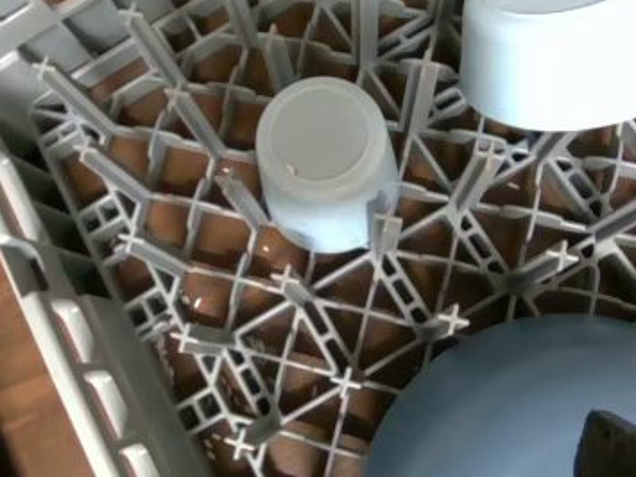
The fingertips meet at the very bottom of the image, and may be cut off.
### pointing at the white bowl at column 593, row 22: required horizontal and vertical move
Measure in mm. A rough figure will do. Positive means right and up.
+125, +59

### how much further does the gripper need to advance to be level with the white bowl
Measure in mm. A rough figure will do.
179

